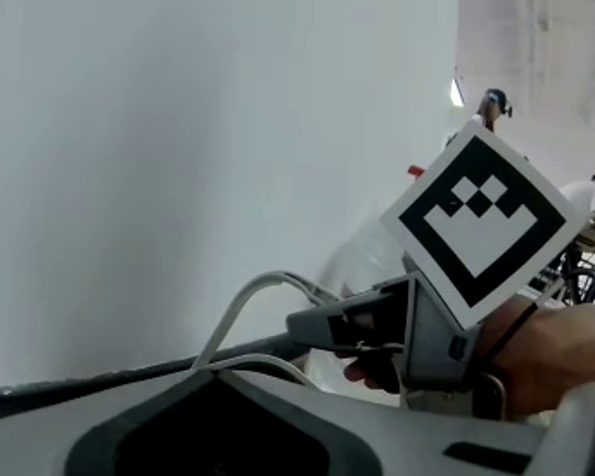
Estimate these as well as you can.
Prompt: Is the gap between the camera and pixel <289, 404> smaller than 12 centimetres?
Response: yes

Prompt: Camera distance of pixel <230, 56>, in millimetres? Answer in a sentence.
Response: The estimated depth of pixel <230, 56> from the camera is 270 millimetres.

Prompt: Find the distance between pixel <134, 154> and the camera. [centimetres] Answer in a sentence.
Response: Seen from the camera, pixel <134, 154> lies at a depth of 22.4 centimetres.

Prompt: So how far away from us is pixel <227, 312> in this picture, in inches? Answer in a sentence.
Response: Measured from the camera, pixel <227, 312> is 15.9 inches away.

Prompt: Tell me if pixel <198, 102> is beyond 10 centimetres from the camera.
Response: yes

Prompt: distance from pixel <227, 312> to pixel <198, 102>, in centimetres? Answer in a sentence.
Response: The actual distance between pixel <227, 312> and pixel <198, 102> is close to 31.2 centimetres.

